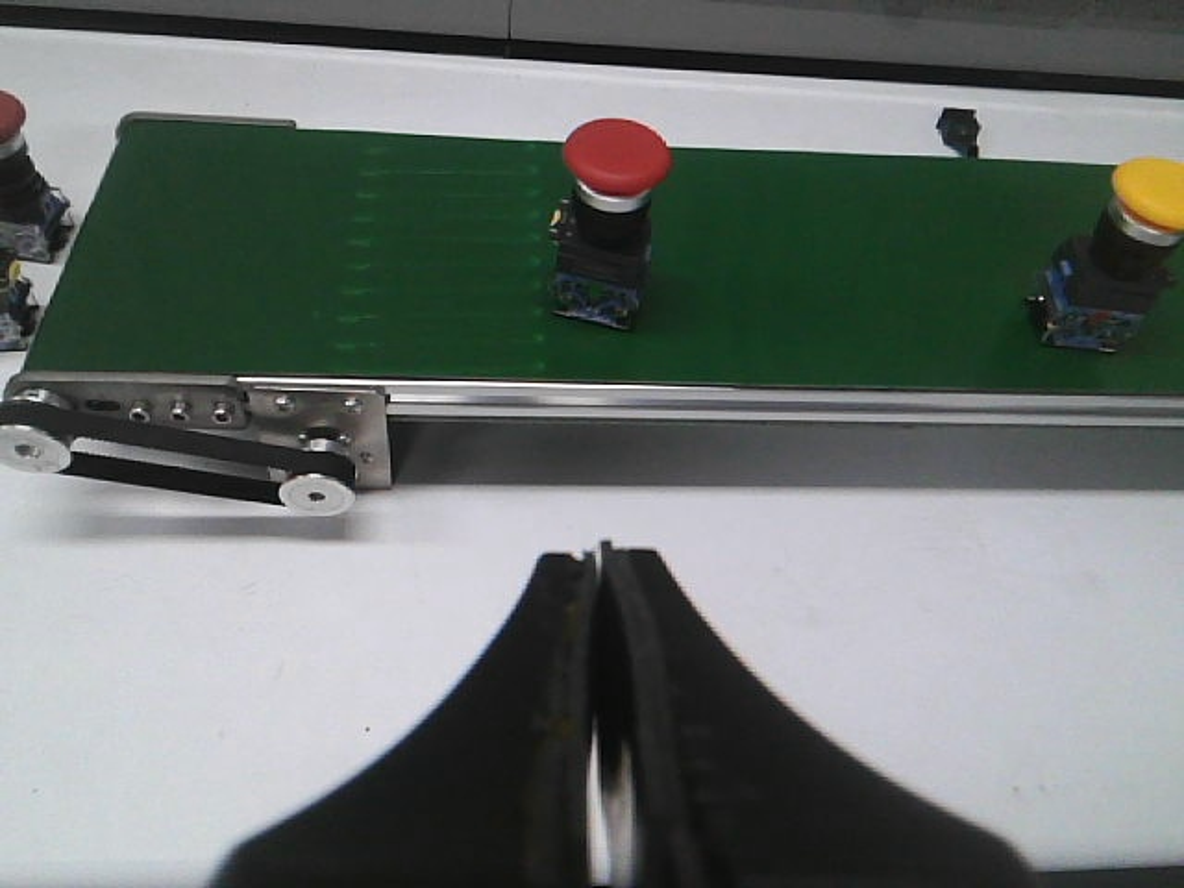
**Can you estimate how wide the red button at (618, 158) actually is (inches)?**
1.5 in

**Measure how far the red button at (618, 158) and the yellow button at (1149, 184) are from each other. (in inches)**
That's roughly 8.0 in.

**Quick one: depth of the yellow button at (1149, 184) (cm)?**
The depth is 34.8 cm.

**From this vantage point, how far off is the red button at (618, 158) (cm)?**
It's 32.2 cm away.

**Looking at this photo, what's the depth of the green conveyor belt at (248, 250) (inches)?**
Looks like 14.7 in.

